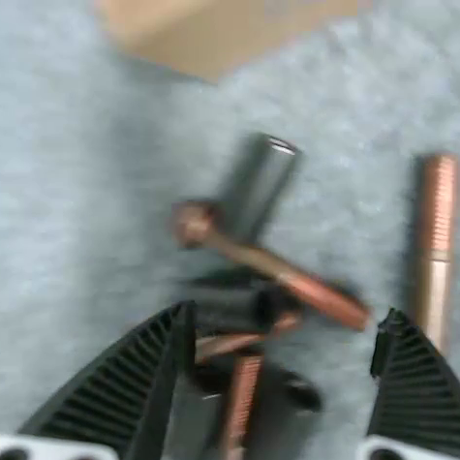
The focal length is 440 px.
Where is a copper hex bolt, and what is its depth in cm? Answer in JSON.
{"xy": [195, 217], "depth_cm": 15.3}
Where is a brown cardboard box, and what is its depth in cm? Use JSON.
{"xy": [201, 38], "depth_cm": 11.9}
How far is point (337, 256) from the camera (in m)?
0.140
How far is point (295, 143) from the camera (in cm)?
14.3
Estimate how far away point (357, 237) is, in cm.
13.6
